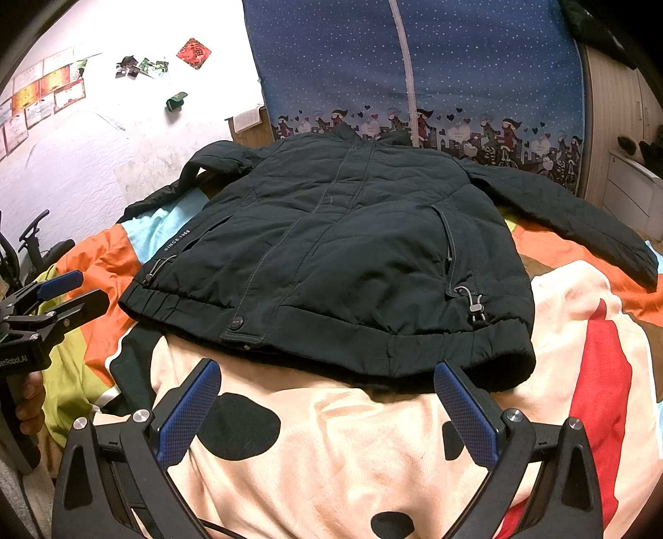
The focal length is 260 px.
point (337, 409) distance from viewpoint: 6.4 inches
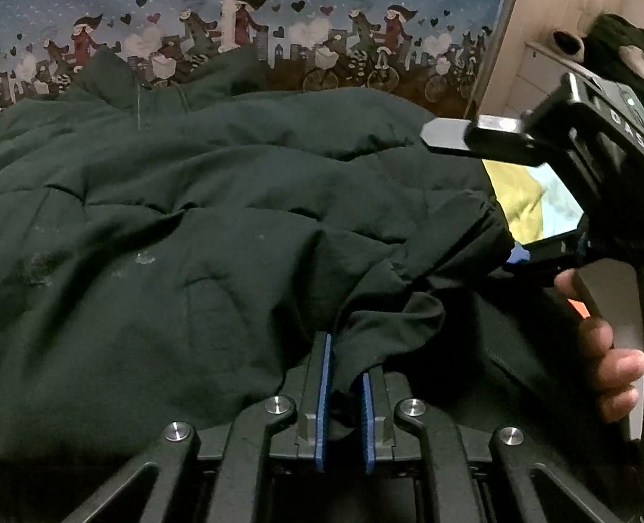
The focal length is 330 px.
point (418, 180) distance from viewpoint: 9.1 inches
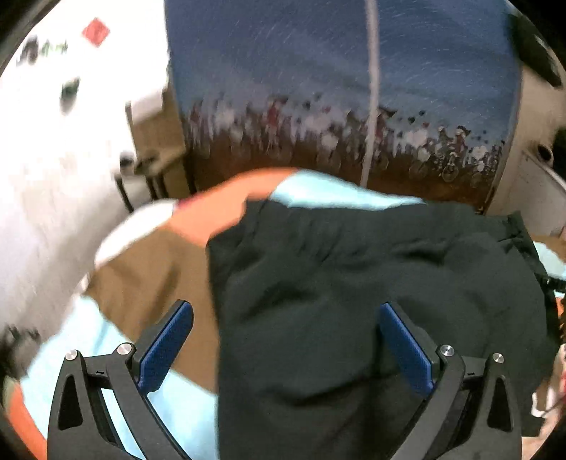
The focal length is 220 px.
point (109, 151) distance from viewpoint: 54.6 inches
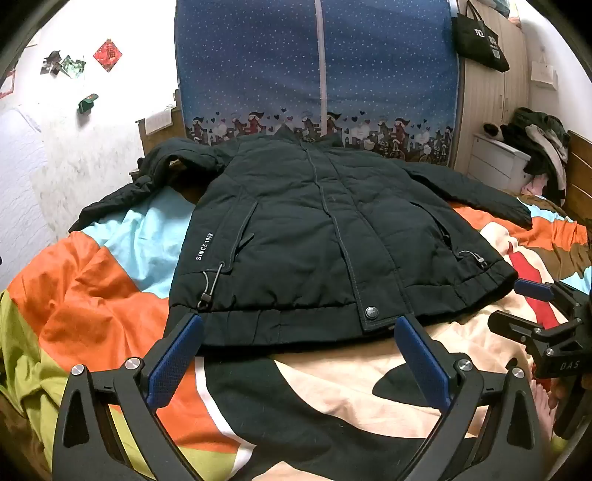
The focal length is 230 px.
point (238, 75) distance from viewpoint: 33.2 inches
